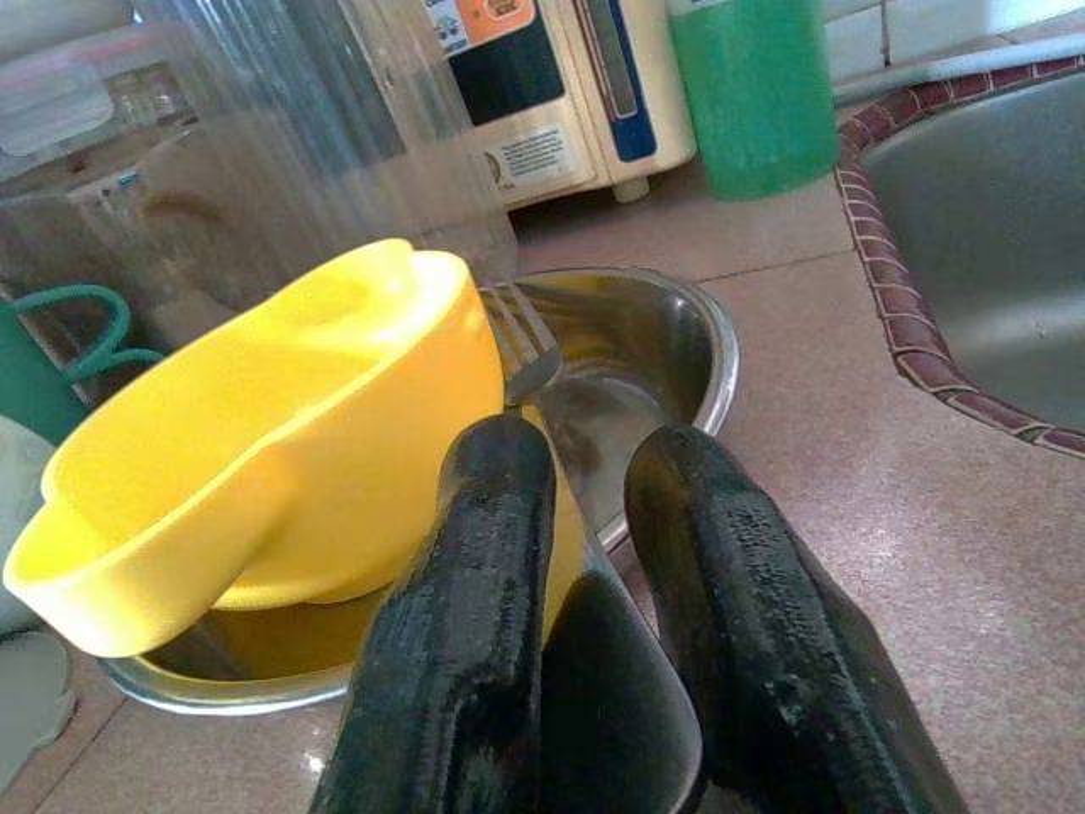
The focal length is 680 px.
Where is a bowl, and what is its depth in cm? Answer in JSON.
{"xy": [256, 460], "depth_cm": 11.6}
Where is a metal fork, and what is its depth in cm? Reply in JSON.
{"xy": [529, 348], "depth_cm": 20.2}
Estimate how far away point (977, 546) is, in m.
0.124
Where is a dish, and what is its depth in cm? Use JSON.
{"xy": [678, 363], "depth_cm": 17.7}
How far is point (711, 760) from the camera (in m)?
0.064
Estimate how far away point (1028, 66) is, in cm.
34.2
